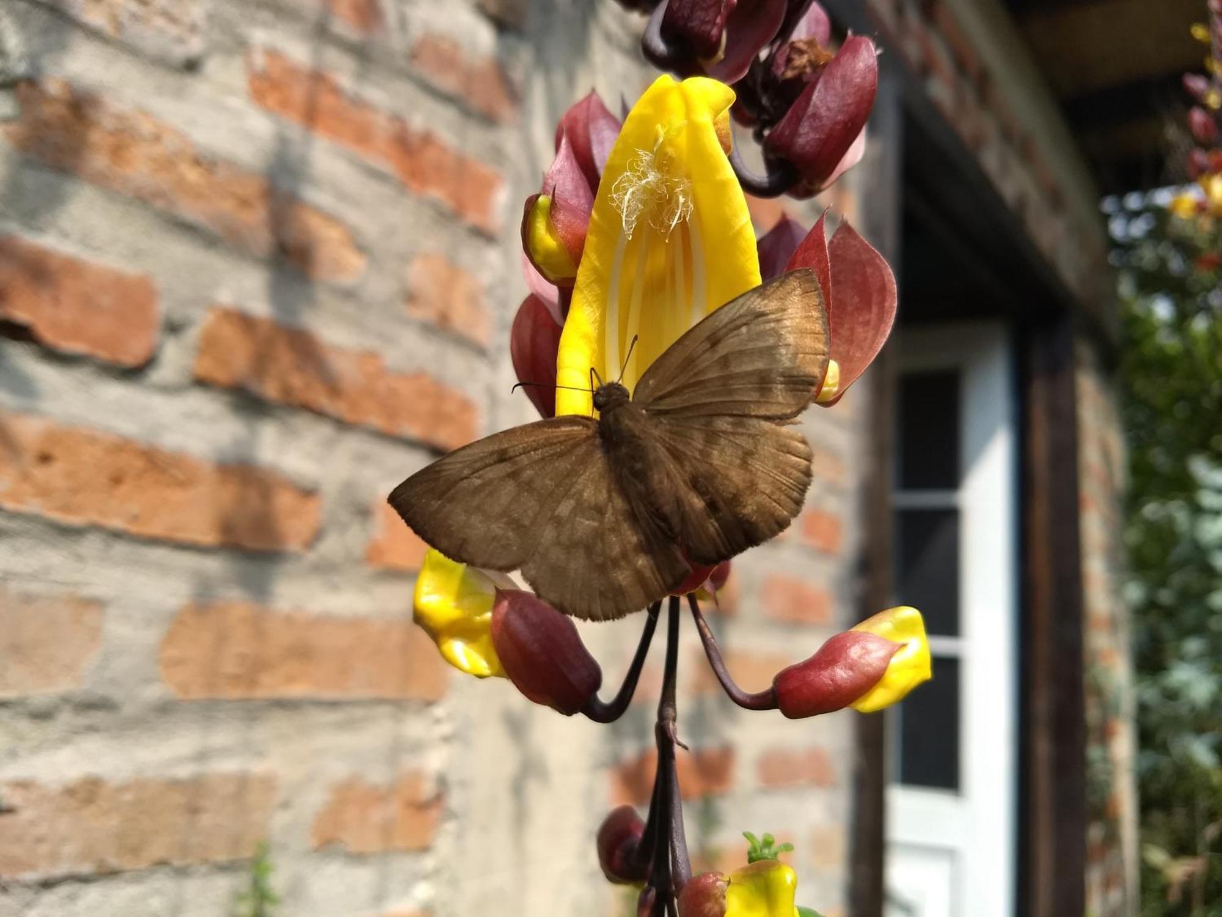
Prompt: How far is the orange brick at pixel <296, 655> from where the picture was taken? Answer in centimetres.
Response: 95

